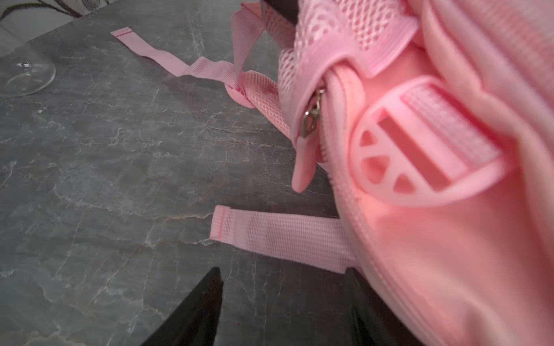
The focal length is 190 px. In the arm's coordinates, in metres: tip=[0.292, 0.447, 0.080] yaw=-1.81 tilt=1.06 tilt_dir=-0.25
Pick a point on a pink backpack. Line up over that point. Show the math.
Pink backpack: at (412, 96)
Going straight down, the gripper lands at: (278, 291)
Gap right in the picture ~ 0.049 m
Gap up in the picture ~ 0.052 m
Picture right, in the arm's axes = (cos(yaw), sin(yaw)) = (cos(-1.81), sin(-1.81)) = (-0.237, -0.972)
Picture up, in the arm's axes = (-sin(yaw), cos(yaw)) = (0.972, -0.237)
Move = gap right * picture right + gap up * picture up = 0.049 * (-0.237, -0.972) + 0.052 * (0.972, -0.237) = (0.039, -0.060) m
Goal = tip + move = (0.292, 0.447) + (0.039, -0.060) = (0.331, 0.387) m
Length of the move = sqrt(0.039**2 + (-0.060)**2) = 0.072 m
Lined up already (within 0.02 m)? 0.072 >= 0.02, so no
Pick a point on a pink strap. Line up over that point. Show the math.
Pink strap: at (249, 228)
Going straight down, the gripper lands at: (278, 291)
Gap right in the picture ~ -0.025 m
Gap up in the picture ~ 0.043 m
Picture right, in the arm's axes = (cos(yaw), sin(yaw)) = (cos(-1.81), sin(-1.81)) = (-0.237, -0.972)
Picture up, in the arm's axes = (-sin(yaw), cos(yaw)) = (0.972, -0.237)
Move = gap right * picture right + gap up * picture up = -0.025 * (-0.237, -0.972) + 0.043 * (0.972, -0.237) = (0.048, 0.014) m
Goal = tip + move = (0.292, 0.447) + (0.048, 0.014) = (0.340, 0.461) m
Length of the move = sqrt(0.048**2 + 0.014**2) = 0.050 m
Lined up already (within 0.02 m)? 0.050 >= 0.02, so no
